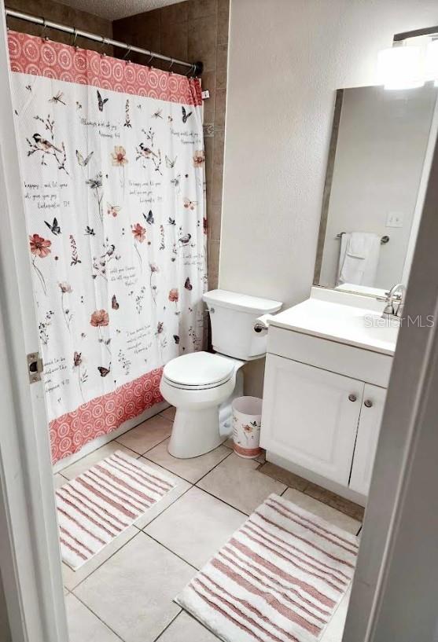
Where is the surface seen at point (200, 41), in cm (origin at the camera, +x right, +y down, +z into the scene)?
(-10, -152, 227)

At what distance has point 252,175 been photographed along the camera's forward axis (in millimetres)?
2295

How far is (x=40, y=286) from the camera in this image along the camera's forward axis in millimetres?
1770

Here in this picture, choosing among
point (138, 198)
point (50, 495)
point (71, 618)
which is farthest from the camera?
point (138, 198)

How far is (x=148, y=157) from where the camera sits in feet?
6.97

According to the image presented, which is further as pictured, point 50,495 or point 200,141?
point 200,141

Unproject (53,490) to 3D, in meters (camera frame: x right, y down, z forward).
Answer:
(-0.40, 0.41, 1.01)

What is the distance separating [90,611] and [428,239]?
1598 millimetres

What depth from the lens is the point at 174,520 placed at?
1815 millimetres

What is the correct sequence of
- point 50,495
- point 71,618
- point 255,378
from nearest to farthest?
point 50,495
point 71,618
point 255,378

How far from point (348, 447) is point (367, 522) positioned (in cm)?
131

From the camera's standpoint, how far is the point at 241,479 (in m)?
2.07

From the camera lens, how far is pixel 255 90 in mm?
2166

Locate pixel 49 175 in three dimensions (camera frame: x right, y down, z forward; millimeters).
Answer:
(-694, -598, 1716)

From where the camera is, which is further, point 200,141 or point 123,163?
point 200,141

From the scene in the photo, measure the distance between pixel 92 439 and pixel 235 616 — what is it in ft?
3.72

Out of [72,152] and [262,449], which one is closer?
[72,152]

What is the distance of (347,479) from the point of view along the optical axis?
1.85 meters

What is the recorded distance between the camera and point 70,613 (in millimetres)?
1412

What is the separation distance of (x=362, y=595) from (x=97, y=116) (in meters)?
1.94

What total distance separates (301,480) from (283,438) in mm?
258

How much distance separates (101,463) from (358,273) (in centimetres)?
163

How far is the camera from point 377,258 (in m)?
2.01
